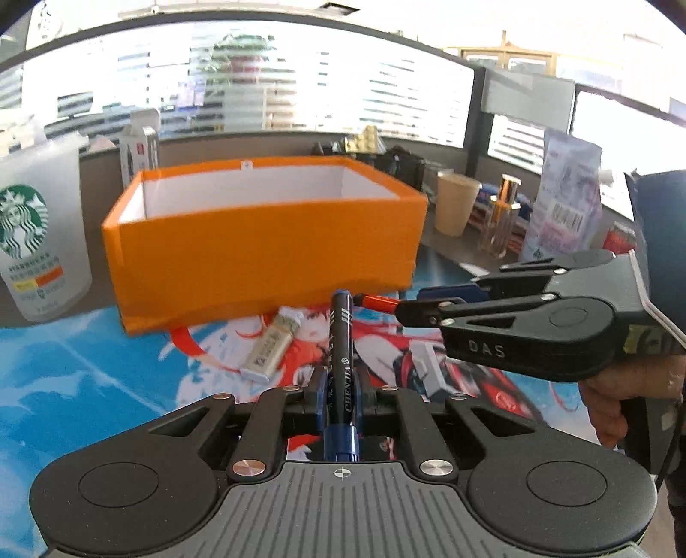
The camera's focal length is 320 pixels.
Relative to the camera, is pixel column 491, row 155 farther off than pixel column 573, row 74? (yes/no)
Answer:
No.
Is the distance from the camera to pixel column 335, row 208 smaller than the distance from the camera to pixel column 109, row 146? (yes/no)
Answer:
Yes.
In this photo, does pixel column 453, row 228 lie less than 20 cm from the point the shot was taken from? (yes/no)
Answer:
No.
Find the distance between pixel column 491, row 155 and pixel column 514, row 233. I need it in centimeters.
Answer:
Around 28.2 cm.
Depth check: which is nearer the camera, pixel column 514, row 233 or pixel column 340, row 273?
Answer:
Pixel column 340, row 273.
